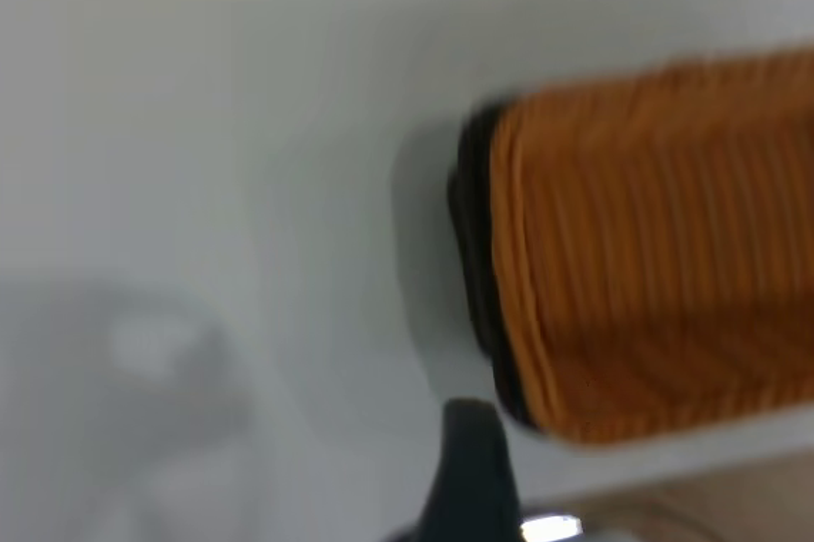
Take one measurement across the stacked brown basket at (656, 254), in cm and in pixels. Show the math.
True size ≈ 19.3 cm
Opposite edges: (623, 77), (684, 428)
Size in pixels = √((684 - 623)² + (428 - 77)²) = 356 px
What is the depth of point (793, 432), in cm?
63.9
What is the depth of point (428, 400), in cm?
56.7
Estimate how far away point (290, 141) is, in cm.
55.8
